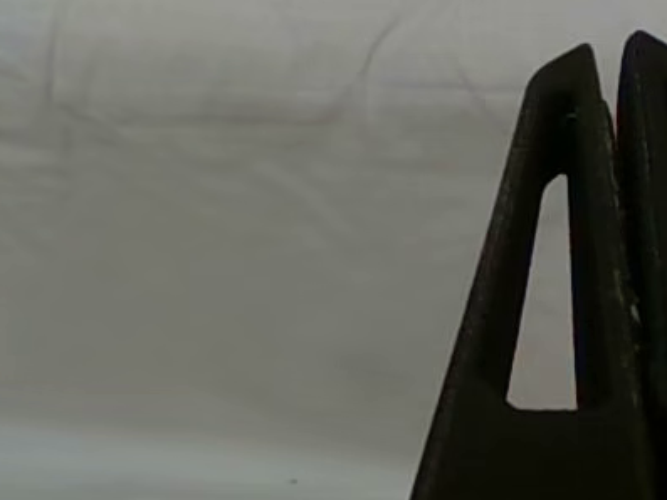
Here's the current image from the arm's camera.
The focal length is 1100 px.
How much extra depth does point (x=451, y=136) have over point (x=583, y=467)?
288 mm
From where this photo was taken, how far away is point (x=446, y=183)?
380 mm
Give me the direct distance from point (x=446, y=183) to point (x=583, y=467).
304 mm
